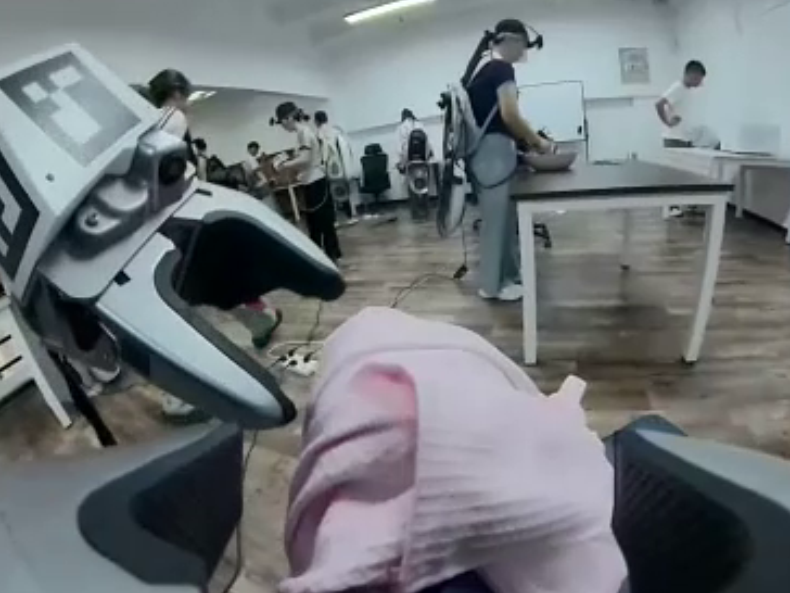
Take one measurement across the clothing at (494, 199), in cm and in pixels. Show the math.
Physical size ~ 91.3 cm
Endpoints: (493, 133), (496, 294)
Apparent size = sqrt((496 - 493)**2 + (294 - 133)**2) = 161 px
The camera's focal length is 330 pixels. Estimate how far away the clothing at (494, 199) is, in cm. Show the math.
Depth = focal length * physical size / apparent size = 330 * 91.3 / 161 = 187.1 cm
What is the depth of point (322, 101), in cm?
514.3
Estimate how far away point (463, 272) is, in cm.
234.1
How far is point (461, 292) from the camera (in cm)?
210.8
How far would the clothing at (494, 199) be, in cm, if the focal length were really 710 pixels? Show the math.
Depth = focal length * physical size / apparent size = 710 * 91.3 / 161 = 402.6 cm
